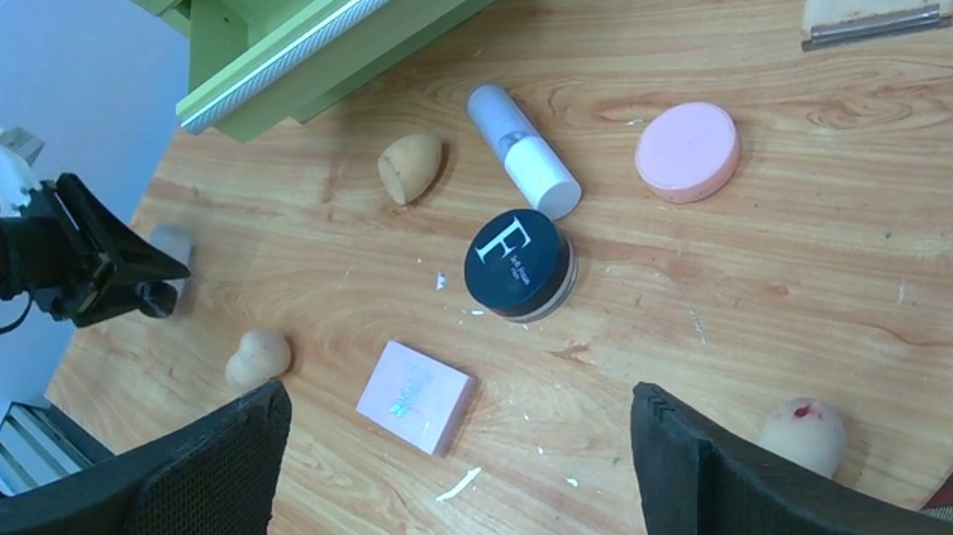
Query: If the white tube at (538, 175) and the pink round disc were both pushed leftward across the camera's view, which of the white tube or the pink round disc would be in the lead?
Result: The white tube.
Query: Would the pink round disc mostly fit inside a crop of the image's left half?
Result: No.
